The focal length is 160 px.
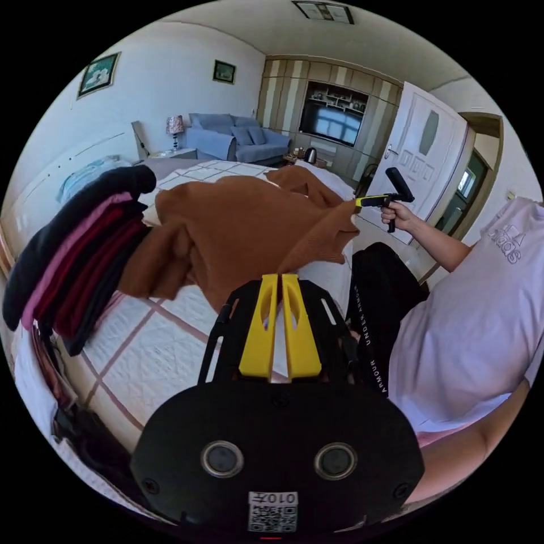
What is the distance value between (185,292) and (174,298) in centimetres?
2.6

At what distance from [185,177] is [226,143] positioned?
1.425 meters

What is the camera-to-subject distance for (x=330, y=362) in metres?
0.063

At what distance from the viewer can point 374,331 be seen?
40.2cm

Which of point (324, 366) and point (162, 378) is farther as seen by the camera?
point (162, 378)

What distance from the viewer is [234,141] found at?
1.618 metres

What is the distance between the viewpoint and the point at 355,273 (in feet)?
1.792

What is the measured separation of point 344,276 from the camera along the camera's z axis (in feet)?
1.484

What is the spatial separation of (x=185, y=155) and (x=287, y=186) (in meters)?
2.101

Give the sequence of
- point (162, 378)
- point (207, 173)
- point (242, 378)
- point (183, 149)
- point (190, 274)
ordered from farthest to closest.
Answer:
point (183, 149)
point (207, 173)
point (190, 274)
point (162, 378)
point (242, 378)

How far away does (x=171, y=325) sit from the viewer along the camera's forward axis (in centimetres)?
25.5

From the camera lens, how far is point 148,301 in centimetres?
27.5

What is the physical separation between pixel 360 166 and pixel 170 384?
15.105 ft

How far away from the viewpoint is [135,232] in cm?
25.1

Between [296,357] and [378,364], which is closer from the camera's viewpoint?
[296,357]

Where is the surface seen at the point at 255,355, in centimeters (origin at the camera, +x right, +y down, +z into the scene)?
(-0.8, 3.6, 6.8)

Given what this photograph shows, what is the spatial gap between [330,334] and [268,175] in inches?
37.44

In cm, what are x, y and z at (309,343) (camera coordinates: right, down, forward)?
(1.8, 3.2, 7.3)

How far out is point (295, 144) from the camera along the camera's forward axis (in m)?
3.199

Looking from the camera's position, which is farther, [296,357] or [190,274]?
[190,274]

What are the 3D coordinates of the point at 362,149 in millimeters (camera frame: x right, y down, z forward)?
(2097, -3027, 2664)

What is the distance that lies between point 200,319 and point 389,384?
46.8 cm

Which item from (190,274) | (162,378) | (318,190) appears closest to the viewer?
(162,378)
